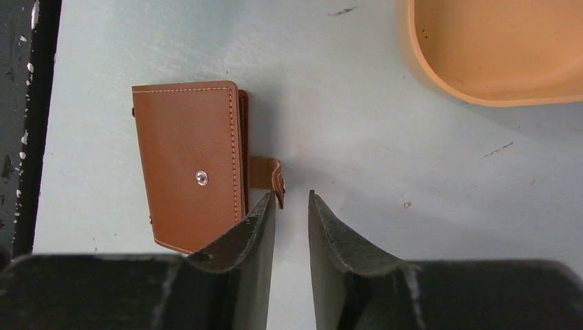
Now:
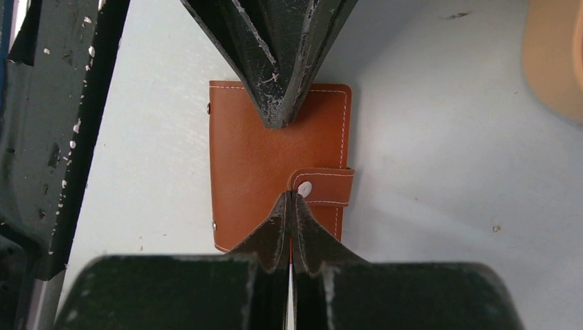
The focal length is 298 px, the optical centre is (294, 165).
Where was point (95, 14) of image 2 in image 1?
[29, 33]
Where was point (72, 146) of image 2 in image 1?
[22, 157]
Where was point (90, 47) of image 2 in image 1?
[28, 64]
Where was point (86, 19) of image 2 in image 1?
[22, 38]
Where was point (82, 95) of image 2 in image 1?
[26, 109]
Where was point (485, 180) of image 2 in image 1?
[390, 160]
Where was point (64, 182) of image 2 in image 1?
[18, 192]
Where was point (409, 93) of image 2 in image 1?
[312, 85]
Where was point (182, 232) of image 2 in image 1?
[130, 230]
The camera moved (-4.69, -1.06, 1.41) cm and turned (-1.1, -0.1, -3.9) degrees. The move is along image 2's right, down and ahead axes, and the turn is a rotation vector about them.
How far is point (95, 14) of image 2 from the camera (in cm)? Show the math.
In image 1: (29, 33)
Lens distortion: small
Without the rotation = (29, 33) rotated by (1.1, 0.1, 3.9) degrees = (37, 8)
Disparity in x = 37 − 95 = -58 px
Pixels from centre = 37 − 294 = -257 px
Depth = (focal length × move right − pixels from centre × move ahead) ÷ disparity = (298 × (-4.69) − (-257) × 1.41) ÷ (-58) = (-1397.62 − (-362.37)) ÷ (-58) = -1035.25 ÷ (-58) = 17.8 cm
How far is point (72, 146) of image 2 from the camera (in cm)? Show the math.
In image 1: (22, 157)
Lens distortion: small
Without the rotation = (22, 157) rotated by (1.1, 0.1, 3.9) degrees = (24, 133)
Disparity in x = 24 − 72 = -48 px
Pixels from centre = 24 − 294 = -270 px
Depth = (focal length × move right − pixels from centre × move ahead) ÷ disparity = (298 × (-4.69) − (-270) × 1.41) ÷ (-48) = (-1397.62 − (-380.7)) ÷ (-48) = -1016.92 ÷ (-48) = 21.2 cm
